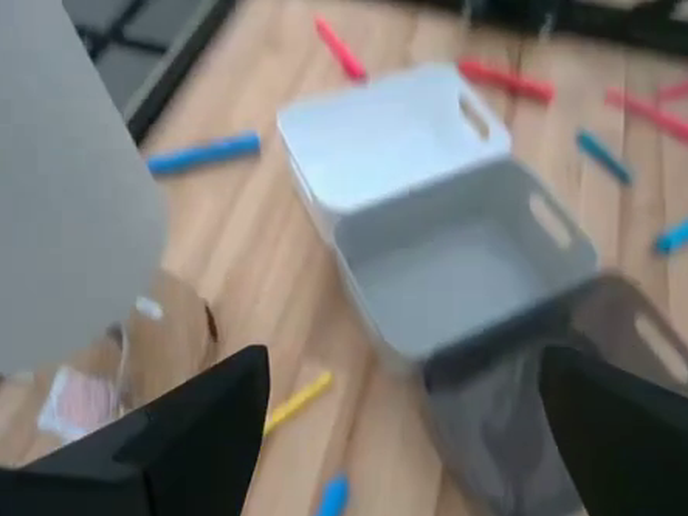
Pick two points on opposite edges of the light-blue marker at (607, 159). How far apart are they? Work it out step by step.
Physical span ~ 7.8 cm
Edge pixels: (578, 135), (631, 178)
Span in pixels = sqrt((631 - 578)**2 + (178 - 135)**2) = 68 px
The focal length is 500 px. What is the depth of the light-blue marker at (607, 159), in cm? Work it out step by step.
Distance = focal length * physical span / span in pixels = 500 * 7.8 / 68 = 57.4 cm
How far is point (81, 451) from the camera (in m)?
0.062
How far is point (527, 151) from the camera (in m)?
0.572
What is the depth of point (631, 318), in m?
0.402
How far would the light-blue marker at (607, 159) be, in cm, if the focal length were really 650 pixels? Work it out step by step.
Distance = focal length * physical span / span in pixels = 650 * 7.8 / 68 = 74.6 cm
